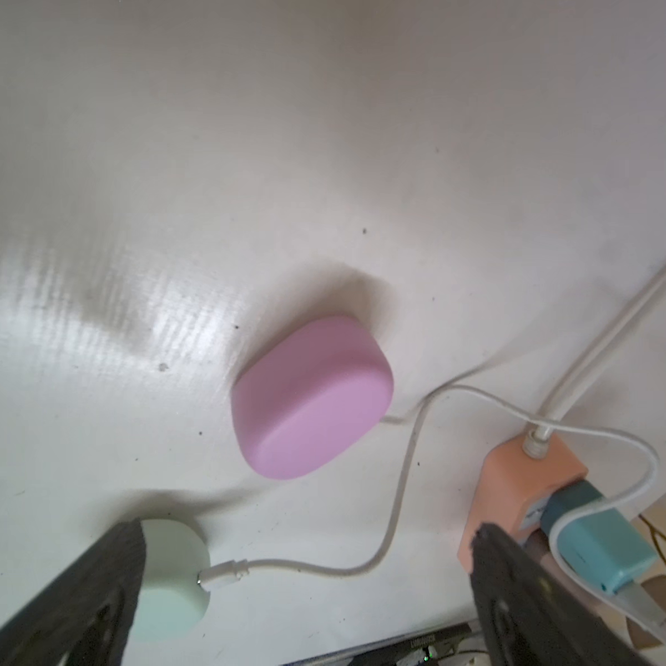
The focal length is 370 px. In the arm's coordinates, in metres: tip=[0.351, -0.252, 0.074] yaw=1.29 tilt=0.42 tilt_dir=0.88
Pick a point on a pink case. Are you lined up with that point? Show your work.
Pink case: at (314, 394)
Going straight down, the gripper lands at: (269, 439)
Offset right in the image ≈ 0.015 m
Offset up in the image ≈ 0.014 m
Image right, in the arm's axes = (cos(yaw), sin(yaw)) = (cos(1.29), sin(1.29)) = (0.277, 0.961)
Image up, in the arm's axes = (-sin(yaw), cos(yaw)) = (-0.961, 0.277)
Move = offset right × image right + offset up × image up = 0.015 × (0.277, 0.961) + 0.014 × (-0.961, 0.277) = (-0.009, 0.018) m
Goal = tip + move = (0.351, -0.252) + (-0.009, 0.018) = (0.342, -0.234) m
Length of the move = √((-0.009)² + 0.018²) = 0.02012 m
Lined up (within 0.02 m)? 0.02012 ≥ 0.02, so no
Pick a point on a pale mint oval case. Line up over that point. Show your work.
Pale mint oval case: at (173, 600)
Going straight down, the gripper lands at: (269, 439)
Offset right in the image ≈ -0.045 m
Offset up in the image ≈ -0.074 m
Image right, in the arm's axes = (cos(yaw), sin(yaw)) = (cos(1.29), sin(1.29)) = (0.277, 0.961)
Image up, in the arm's axes = (-sin(yaw), cos(yaw)) = (-0.961, 0.277)
Move = offset right × image right + offset up × image up = -0.045 × (0.277, 0.961) + (-0.074) × (-0.961, 0.277) = (0.059, -0.064) m
Goal = tip + move = (0.351, -0.252) + (0.059, -0.064) = (0.410, -0.316) m
Length of the move = √(0.059² + (-0.064)²) = 0.087 m
Already lined up (within 0.02 m)? 0.087 ≥ 0.02, so no
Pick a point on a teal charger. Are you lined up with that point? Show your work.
Teal charger: at (603, 546)
Going straight down, the gripper lands at: (269, 439)
Offset right in the image ≈ 0.164 m
Offset up in the image ≈ -0.106 m
Image right, in the arm's axes = (cos(yaw), sin(yaw)) = (cos(1.29), sin(1.29)) = (0.277, 0.961)
Image up, in the arm's axes = (-sin(yaw), cos(yaw)) = (-0.961, 0.277)
Move = offset right × image right + offset up × image up = 0.164 × (0.277, 0.961) + (-0.106) × (-0.961, 0.277) = (0.147, 0.128) m
Goal = tip + move = (0.351, -0.252) + (0.147, 0.128) = (0.498, -0.124) m
Length of the move = √(0.147² + 0.128²) = 0.195 m
Lined up (within 0.02 m)? 0.195 ≥ 0.02, so no
